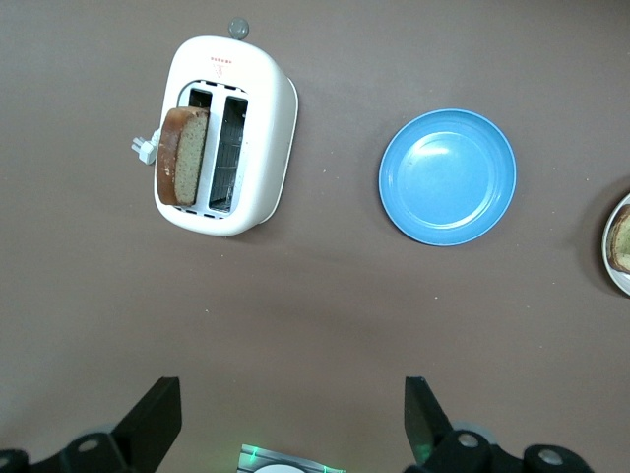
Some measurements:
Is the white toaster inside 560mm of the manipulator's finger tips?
yes
